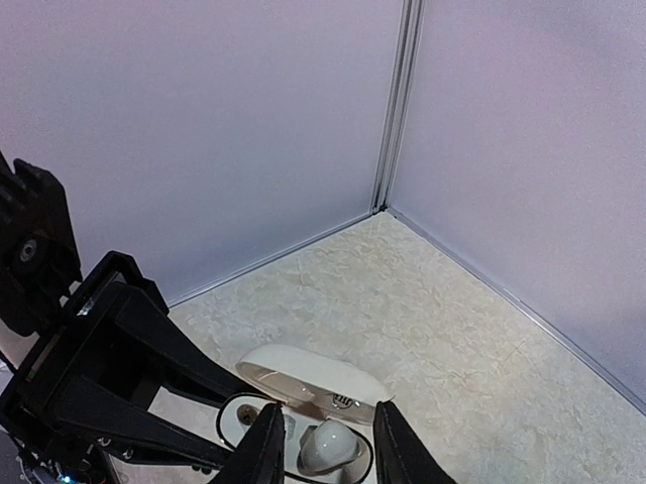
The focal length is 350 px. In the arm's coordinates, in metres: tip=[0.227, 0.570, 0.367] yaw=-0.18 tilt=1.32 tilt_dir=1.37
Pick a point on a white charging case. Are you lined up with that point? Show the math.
White charging case: pixel (317, 387)
Spot straight below the gripper: (327, 421)
Error right in the image: about -0.004 m
Error up in the image: about 0.009 m
Image right, in the arm's axes = (cos(yaw), sin(yaw)) = (cos(-0.18), sin(-0.18)) = (0.984, -0.179)
Image up, in the arm's axes = (-sin(yaw), cos(yaw)) = (0.179, 0.984)
Move = error right * image right + error up * image up = -0.004 * (0.984, -0.179) + 0.009 * (0.179, 0.984) = (-0.002, 0.010) m
New position = tip + move = (0.227, 0.570) + (-0.002, 0.010) = (0.225, 0.580) m
Length of the move = sqrt((-0.002)^2 + 0.010^2) = 0.010 m
Lined up (within 0.02 m)? 0.010 < 0.02, so yes
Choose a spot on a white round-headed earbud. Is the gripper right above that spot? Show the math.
White round-headed earbud: pixel (330, 446)
Spot straight below the gripper: (327, 421)
Error right in the image: about 0.000 m
Error up in the image: about -0.008 m
Image right, in the arm's axes = (cos(yaw), sin(yaw)) = (cos(-0.18), sin(-0.18)) = (0.984, -0.179)
Image up, in the arm's axes = (-sin(yaw), cos(yaw)) = (0.179, 0.984)
Move = error right * image right + error up * image up = 0.000 * (0.984, -0.179) + (-0.008) * (0.179, 0.984) = (-0.001, -0.008) m
New position = tip + move = (0.227, 0.570) + (-0.001, -0.008) = (0.226, 0.562) m
Length of the move = sqrt((-0.001)^2 + (-0.008)^2) = 0.008 m
Lined up (within 0.02 m)? 0.008 < 0.02, so yes
